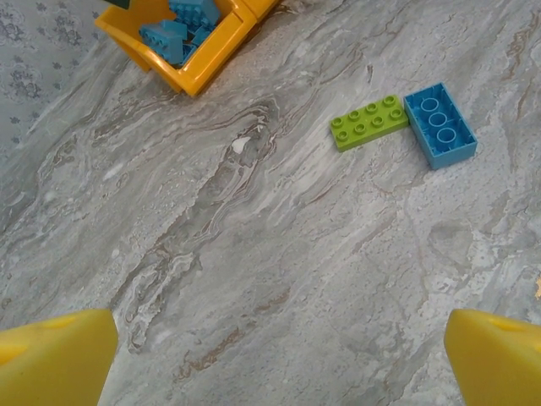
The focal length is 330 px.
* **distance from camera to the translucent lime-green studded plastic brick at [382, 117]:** 0.285 m
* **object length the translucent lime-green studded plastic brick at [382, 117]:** 0.062 m
